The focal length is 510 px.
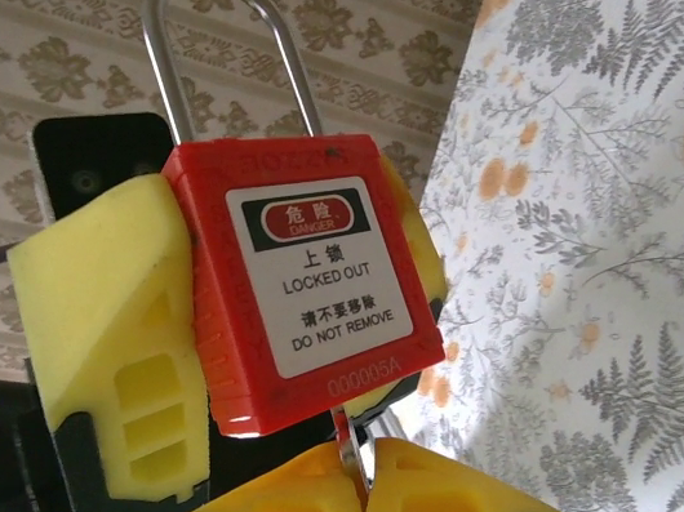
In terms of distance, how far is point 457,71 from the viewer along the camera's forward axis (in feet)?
2.15

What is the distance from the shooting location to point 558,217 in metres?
0.36

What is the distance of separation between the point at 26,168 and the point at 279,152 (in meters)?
0.61

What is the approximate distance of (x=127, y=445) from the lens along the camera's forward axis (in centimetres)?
8.7

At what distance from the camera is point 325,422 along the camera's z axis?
0.14 m

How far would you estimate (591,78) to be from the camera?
1.171ft

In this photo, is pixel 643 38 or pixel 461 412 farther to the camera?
pixel 461 412

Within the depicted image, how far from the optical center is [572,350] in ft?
1.04

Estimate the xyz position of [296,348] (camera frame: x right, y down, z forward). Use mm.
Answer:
(-7, 14, 73)

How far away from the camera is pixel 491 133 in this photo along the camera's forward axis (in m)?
0.48

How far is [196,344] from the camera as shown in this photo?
82 mm

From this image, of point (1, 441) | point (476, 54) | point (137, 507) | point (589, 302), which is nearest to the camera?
point (137, 507)

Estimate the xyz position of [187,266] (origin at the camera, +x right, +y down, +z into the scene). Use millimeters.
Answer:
(-23, 2, 75)

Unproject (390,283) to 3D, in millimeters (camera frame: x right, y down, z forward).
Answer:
(8, 5, 86)

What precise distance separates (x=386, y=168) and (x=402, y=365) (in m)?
0.04

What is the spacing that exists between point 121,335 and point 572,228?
1.087 ft

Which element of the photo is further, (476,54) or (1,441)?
(476,54)

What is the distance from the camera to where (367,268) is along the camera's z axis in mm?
84

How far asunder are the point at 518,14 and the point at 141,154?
436 millimetres

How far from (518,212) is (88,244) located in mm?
378

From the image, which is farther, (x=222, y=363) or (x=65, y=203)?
(x=65, y=203)

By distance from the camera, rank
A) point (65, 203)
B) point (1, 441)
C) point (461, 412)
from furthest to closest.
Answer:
point (461, 412) → point (1, 441) → point (65, 203)

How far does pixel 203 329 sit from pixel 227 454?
0.06 metres
